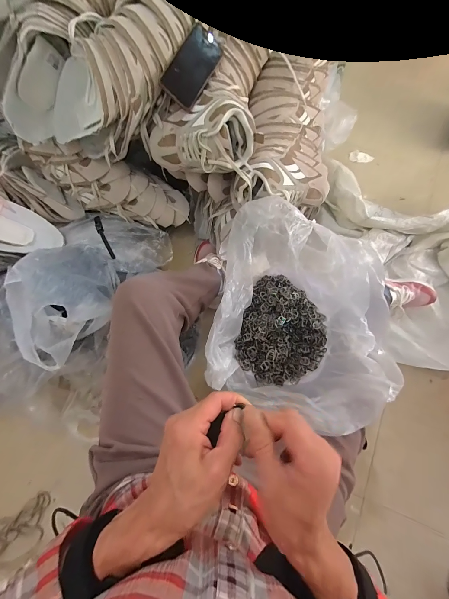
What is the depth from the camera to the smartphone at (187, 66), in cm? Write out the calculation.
Edge pixels: (213, 33), (172, 99)
Physical size across the line of sight ~ 16.2 cm
Size in the image = sqrt((213 - 172)**2 + (99 - 33)**2) = 78 px
Focal length ~ 260 px
Depth = focal length * physical size / size in the image = 260 * 16.2 / 78 = 54.0 cm
